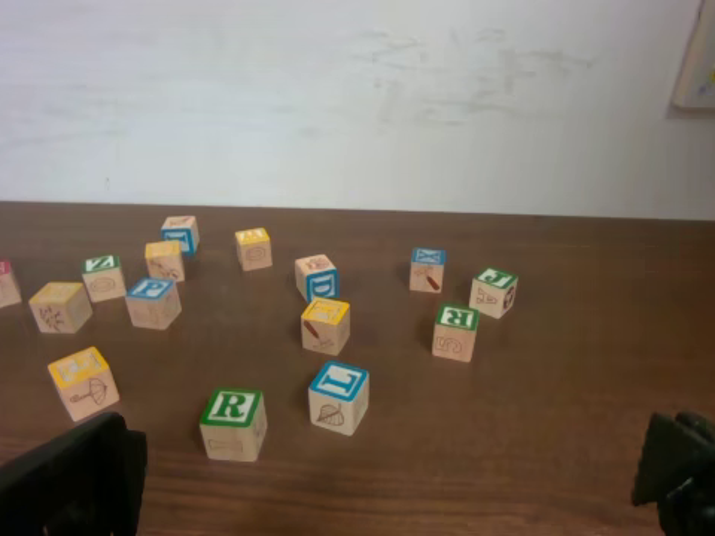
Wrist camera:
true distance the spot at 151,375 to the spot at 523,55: 0.51 meters.
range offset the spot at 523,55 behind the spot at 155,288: 0.14 meters.
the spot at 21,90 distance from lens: 0.59 meters.
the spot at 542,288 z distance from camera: 0.48 meters.
